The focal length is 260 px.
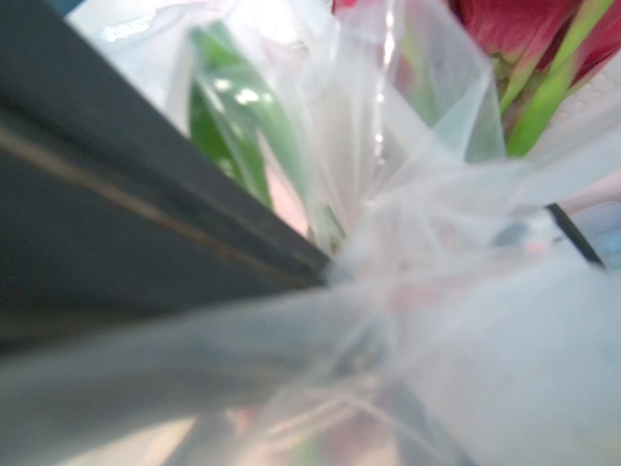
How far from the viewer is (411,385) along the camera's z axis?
0.280 ft

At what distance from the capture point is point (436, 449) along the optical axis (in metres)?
0.063

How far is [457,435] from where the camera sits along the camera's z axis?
90mm

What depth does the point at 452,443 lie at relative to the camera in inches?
3.41
